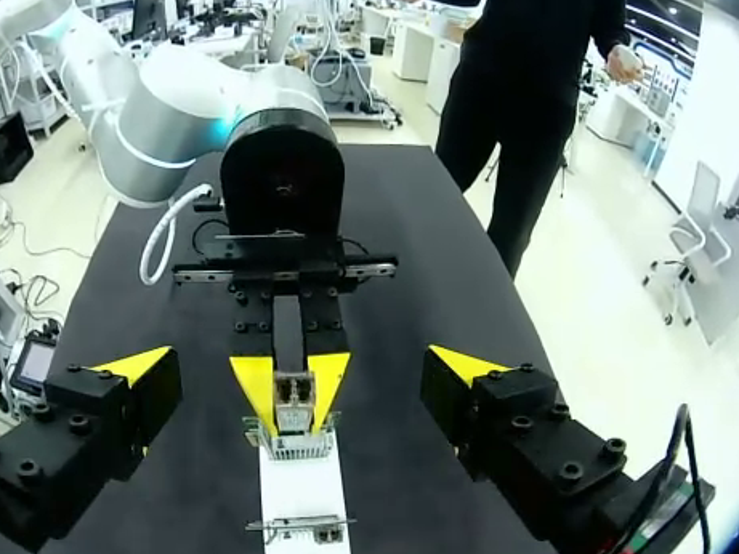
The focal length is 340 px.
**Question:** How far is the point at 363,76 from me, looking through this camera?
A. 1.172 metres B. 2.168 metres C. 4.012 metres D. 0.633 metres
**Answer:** B. 2.168 metres

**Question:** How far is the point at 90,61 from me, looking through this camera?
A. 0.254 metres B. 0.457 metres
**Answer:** A. 0.254 metres

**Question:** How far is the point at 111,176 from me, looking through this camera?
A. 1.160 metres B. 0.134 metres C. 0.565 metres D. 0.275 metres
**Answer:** D. 0.275 metres

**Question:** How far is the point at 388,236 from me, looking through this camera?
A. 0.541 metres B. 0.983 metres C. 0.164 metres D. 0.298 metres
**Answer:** A. 0.541 metres

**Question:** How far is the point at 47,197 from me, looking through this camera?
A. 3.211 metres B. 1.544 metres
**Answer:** B. 1.544 metres

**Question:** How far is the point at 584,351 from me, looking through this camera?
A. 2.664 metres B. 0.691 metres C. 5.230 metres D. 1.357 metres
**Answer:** D. 1.357 metres

